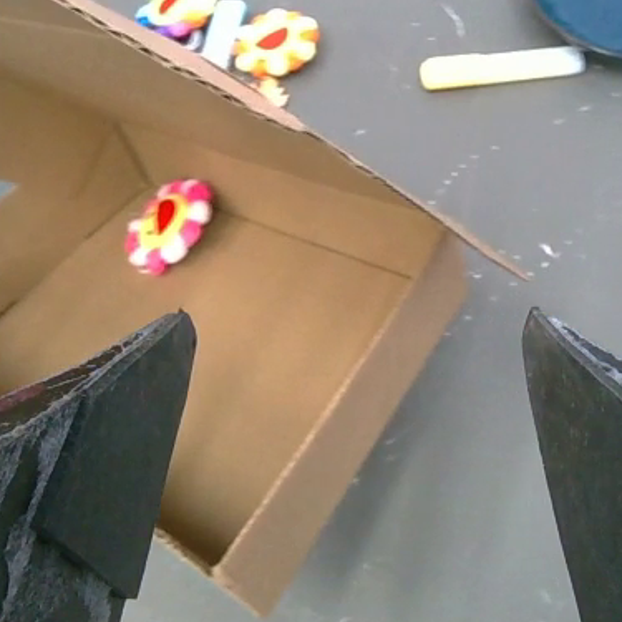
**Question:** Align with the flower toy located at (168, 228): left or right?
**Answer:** left

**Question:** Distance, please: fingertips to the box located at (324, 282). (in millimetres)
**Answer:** 241 mm

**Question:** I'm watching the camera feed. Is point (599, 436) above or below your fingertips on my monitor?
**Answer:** below

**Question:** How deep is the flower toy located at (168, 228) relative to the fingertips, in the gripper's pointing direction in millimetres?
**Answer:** 185 mm

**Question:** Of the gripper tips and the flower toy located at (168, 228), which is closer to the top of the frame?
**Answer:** the flower toy located at (168, 228)

